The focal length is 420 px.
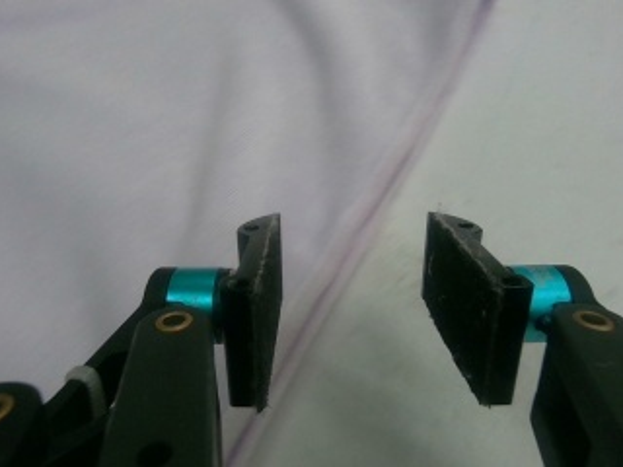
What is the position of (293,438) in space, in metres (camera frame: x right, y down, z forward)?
(-0.005, 0.055, 0.113)

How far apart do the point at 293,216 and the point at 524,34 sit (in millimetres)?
156

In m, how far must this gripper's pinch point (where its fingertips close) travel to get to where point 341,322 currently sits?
0.03

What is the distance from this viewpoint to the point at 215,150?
180 millimetres

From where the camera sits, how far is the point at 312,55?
214mm

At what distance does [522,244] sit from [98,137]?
0.18 m

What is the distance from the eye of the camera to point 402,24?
223mm

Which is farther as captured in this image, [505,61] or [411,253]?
[505,61]

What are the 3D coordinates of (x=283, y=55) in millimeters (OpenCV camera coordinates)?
(-14, -91, 216)

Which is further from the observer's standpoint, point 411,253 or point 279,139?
point 279,139

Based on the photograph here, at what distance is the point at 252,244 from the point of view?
86 mm

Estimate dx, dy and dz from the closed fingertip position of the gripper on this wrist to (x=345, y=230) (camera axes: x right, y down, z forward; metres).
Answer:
(0.003, -0.007, 0.038)

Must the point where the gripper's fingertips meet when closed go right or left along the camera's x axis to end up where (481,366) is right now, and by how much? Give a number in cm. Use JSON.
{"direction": "right", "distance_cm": 2.2}

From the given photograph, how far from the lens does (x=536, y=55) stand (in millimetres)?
199

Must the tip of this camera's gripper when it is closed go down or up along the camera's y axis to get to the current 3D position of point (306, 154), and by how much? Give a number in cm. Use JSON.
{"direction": "up", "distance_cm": 3.9}

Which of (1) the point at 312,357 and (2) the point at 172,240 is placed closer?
(1) the point at 312,357

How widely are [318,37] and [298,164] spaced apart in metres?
0.09

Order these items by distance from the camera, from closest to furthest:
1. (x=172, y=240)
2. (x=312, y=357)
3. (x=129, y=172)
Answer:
(x=312, y=357) < (x=172, y=240) < (x=129, y=172)

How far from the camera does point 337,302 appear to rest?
0.444 ft

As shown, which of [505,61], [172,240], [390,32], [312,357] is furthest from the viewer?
[390,32]

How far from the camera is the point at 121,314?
13.9 cm

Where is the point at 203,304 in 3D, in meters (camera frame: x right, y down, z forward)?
(-0.019, 0.013, 0.076)

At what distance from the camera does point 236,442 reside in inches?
4.49

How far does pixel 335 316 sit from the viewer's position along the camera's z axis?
0.435ft

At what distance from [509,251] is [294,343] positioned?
0.08 meters

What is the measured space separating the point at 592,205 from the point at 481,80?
0.252ft

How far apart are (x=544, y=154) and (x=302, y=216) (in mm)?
97
